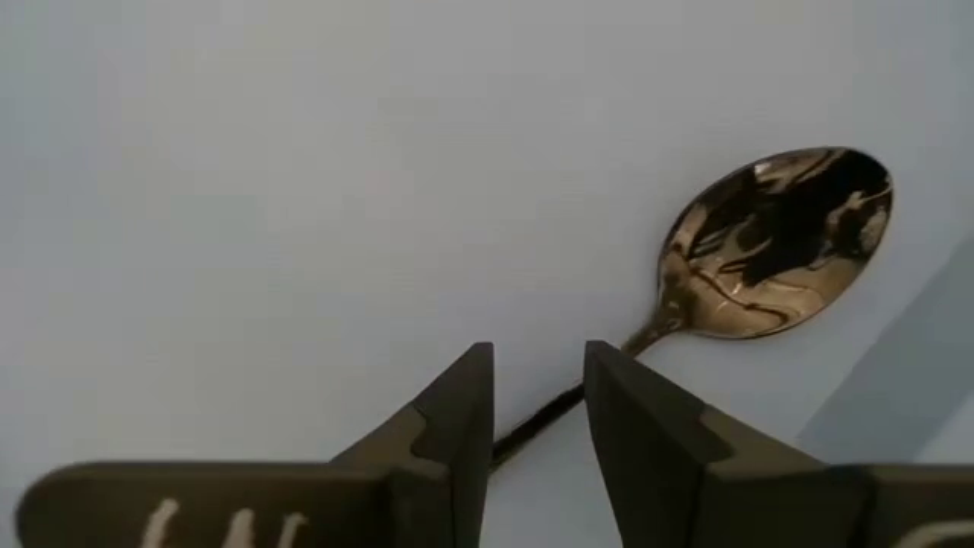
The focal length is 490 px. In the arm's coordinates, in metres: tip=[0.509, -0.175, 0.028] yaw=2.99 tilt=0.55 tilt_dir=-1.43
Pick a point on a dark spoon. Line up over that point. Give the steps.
Dark spoon: at (776, 245)
Spot straight below the gripper: (542, 359)
Offset right in the image ≈ 0.058 m
Offset up in the image ≈ 0.028 m
Image right, in the arm's axes = (cos(yaw), sin(yaw)) = (cos(2.99), sin(2.99)) = (-0.989, 0.151)
Image up, in the arm's axes = (-sin(yaw), cos(yaw)) = (-0.151, -0.989)
Move = offset right · image right + offset up · image up = 0.058 · (-0.989, 0.151) + 0.028 · (-0.151, -0.989) = (-0.062, -0.019) m
New position = tip + move = (0.509, -0.175) + (-0.062, -0.019) = (0.447, -0.194) m
Length of the move = √((-0.062)² + (-0.019)²) = 0.065 m
Lined up before moving (within 0.02 m)? 0.065 ≥ 0.02, so no
